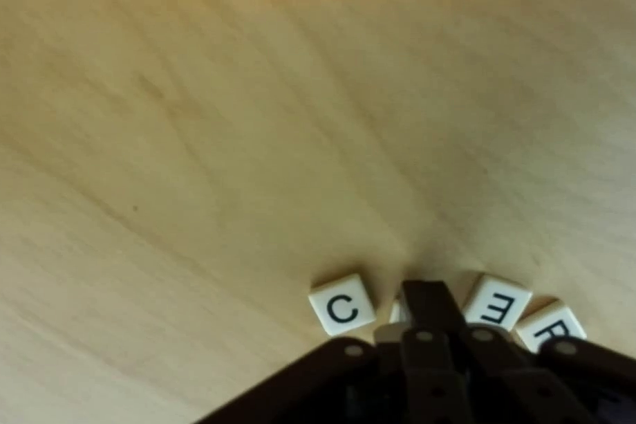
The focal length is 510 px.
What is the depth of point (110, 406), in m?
0.195
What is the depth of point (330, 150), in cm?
15.0
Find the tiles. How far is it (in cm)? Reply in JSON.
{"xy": [343, 305], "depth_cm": 17.2}
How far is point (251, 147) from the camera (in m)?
0.149
